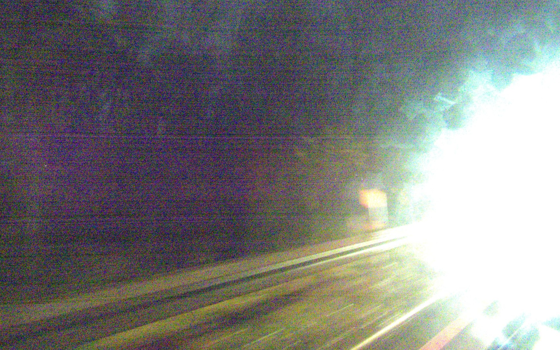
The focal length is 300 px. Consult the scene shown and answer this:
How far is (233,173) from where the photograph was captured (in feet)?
24.2

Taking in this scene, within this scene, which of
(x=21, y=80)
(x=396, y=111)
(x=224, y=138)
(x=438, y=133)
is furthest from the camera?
(x=396, y=111)

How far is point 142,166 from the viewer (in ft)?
22.9

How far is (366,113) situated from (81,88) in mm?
48886

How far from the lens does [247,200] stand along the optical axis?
288 inches

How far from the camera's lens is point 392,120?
155 feet

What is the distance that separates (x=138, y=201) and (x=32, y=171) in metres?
1.62

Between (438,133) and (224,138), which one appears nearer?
(224,138)

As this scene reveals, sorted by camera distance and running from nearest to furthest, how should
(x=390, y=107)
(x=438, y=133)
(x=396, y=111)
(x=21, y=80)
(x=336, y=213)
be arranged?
1. (x=21, y=80)
2. (x=336, y=213)
3. (x=438, y=133)
4. (x=396, y=111)
5. (x=390, y=107)

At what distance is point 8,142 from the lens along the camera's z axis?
4.90 metres

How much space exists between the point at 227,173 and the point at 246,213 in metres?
1.20

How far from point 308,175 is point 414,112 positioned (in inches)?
1673

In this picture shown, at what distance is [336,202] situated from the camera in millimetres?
8162

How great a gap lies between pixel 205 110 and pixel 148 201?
43807 millimetres

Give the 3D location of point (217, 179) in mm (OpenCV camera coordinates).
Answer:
(-1478, 108, 7036)

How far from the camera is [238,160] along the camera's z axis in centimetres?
715

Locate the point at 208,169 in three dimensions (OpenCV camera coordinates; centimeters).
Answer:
(-171, -12, 716)

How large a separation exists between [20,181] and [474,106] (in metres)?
47.4

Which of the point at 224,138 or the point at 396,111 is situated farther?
the point at 396,111

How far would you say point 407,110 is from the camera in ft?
153

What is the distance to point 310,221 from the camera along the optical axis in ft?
27.3

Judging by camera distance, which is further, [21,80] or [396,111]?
[396,111]

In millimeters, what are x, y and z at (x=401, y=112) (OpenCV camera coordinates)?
(18612, -9142, 46399)
